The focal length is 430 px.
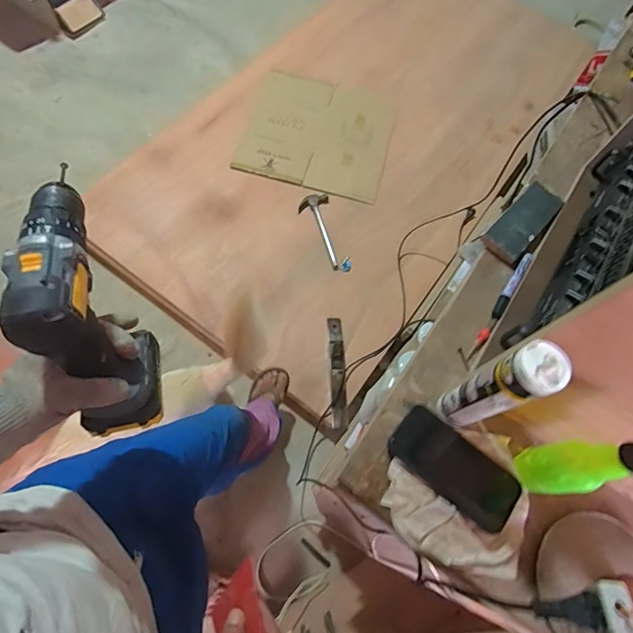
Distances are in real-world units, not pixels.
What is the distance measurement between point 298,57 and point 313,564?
73.43 inches

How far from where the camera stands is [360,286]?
57.48 inches

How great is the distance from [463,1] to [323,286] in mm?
1651

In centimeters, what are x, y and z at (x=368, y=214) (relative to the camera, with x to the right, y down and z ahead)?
(19.5, -38.2, 159.0)

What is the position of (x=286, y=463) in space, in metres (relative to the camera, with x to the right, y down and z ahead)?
(-0.092, 0.444, 1.284)

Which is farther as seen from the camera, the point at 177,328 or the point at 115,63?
the point at 115,63

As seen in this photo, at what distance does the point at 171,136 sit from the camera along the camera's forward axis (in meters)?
1.610

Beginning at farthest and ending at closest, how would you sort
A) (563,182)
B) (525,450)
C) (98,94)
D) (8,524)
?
(98,94)
(563,182)
(525,450)
(8,524)

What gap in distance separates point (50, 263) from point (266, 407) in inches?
34.09

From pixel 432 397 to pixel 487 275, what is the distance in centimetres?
22.3

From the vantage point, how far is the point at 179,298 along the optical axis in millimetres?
1424

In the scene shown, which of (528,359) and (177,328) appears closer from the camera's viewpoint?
(528,359)

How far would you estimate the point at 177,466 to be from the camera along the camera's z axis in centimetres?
61.3

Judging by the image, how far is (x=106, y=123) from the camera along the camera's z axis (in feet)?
6.095

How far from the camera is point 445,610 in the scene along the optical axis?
0.656 metres

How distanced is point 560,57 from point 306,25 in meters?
1.170

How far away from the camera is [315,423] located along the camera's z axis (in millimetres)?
1287

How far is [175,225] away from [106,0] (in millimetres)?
1318

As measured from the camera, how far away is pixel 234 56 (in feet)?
6.269

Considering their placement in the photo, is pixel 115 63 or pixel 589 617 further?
pixel 115 63

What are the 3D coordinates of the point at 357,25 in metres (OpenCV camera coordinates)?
(0.183, -1.306, 1.910)

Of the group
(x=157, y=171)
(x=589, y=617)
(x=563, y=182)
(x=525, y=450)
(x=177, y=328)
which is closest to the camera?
(x=589, y=617)

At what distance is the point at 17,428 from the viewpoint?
0.355 metres
